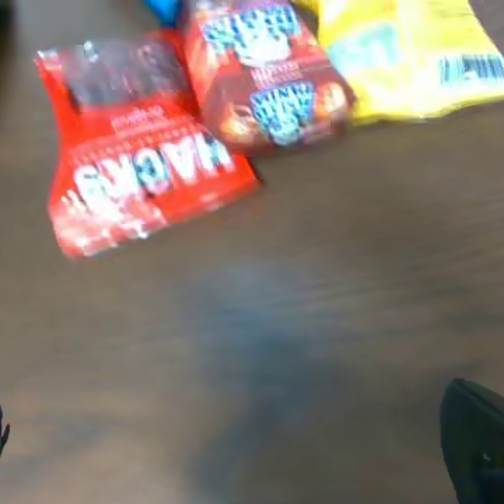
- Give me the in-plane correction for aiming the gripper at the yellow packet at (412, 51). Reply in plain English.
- About 118mm right and 67mm up.
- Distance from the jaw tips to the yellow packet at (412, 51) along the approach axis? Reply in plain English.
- 228mm.
